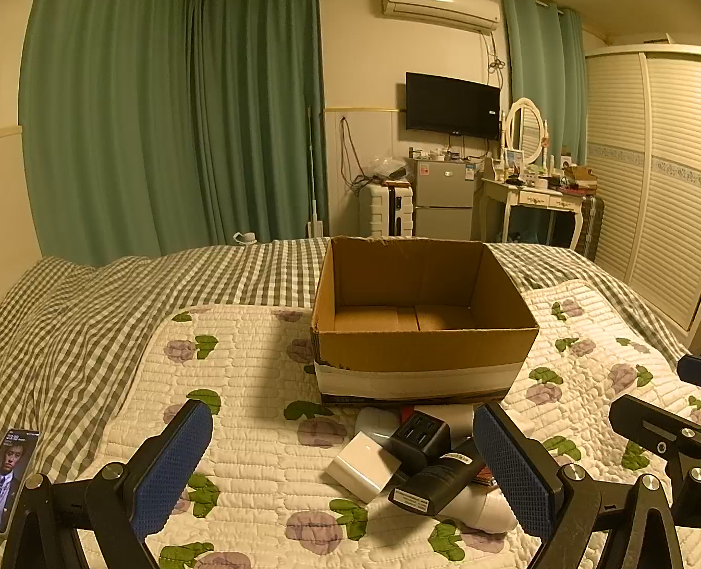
[request] Tell me the distance from the viewpoint to the point at (419, 187).
[reply] 186.9 centimetres from the camera.
[request] the depth at the flat white block at pixel (364, 467)?
[reply] Approximately 24.3 centimetres.
[request] Tell me the distance between the cardboard box at pixel (423, 345) and the black multi-port charger at pixel (417, 437).
[reply] Straight line: 8.2 centimetres.
[request] Could you check which is nearer to the camera, the point at (388, 49) or the black multi-port charger at pixel (417, 437)?
[reply] The black multi-port charger at pixel (417, 437), it seems.
[request] How far off is the cardboard box at pixel (423, 345) from whoever took this picture?
[reply] It's 27.3 centimetres away.
[request] Would the point at (334, 492) be more than 50 centimetres from the camera in this shot? Reply YES or NO.
[reply] NO
